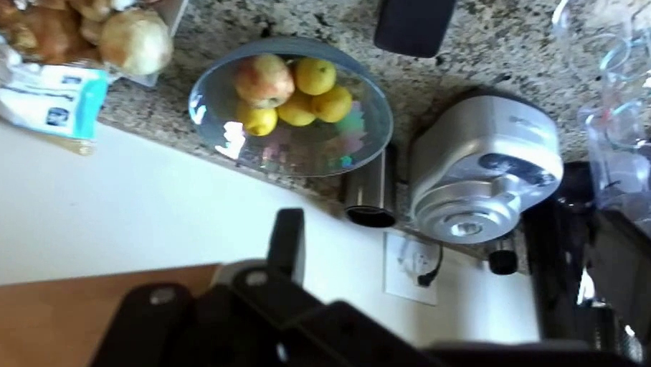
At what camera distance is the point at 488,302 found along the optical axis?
1115 millimetres

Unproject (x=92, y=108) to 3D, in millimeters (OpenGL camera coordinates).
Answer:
(-327, 106, -760)

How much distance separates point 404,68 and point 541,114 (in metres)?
0.241

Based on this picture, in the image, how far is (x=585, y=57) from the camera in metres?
0.759

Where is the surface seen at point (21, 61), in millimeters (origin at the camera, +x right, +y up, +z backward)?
(-377, 152, -675)

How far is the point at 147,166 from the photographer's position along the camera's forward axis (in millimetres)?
825

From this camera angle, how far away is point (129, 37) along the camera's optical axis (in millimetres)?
689

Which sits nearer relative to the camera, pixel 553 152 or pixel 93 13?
pixel 93 13

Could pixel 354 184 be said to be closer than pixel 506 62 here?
No

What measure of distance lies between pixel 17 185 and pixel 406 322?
0.666 m

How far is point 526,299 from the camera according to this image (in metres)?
1.183

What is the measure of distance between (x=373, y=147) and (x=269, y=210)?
0.223 meters

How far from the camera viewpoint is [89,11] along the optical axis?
69.8 cm

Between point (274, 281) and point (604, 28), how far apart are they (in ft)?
2.470

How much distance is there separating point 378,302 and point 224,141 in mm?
410

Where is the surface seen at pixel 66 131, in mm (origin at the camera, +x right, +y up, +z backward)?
(-358, 73, -750)

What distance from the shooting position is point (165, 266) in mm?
778

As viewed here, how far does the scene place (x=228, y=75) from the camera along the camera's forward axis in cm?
74.9

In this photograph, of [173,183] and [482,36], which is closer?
[482,36]

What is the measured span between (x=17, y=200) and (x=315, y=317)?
2.416 feet

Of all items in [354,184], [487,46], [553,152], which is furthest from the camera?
[354,184]

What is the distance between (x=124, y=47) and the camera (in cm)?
69.0

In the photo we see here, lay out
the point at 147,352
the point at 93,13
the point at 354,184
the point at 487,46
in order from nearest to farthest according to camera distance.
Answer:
the point at 147,352 < the point at 93,13 < the point at 487,46 < the point at 354,184
